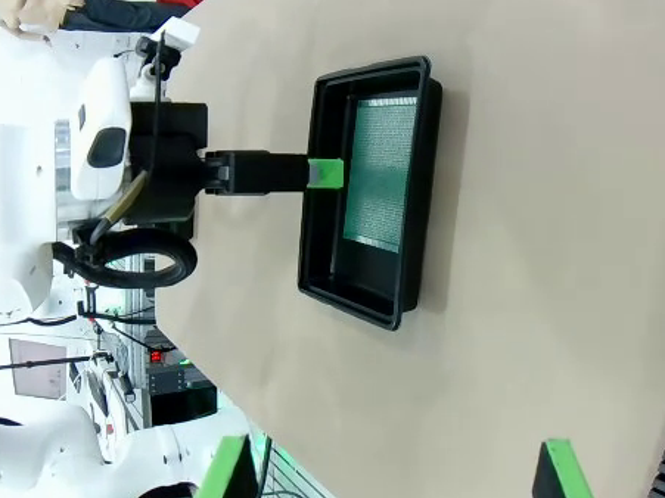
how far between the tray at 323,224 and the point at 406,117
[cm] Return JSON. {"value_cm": 12.3}
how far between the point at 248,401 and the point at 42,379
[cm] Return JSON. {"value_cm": 269.7}
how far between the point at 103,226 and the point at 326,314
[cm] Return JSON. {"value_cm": 22.9}
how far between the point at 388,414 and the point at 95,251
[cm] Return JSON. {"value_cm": 25.9}
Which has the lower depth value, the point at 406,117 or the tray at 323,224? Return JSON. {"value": "point at 406,117"}
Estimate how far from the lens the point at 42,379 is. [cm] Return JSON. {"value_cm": 272.9}
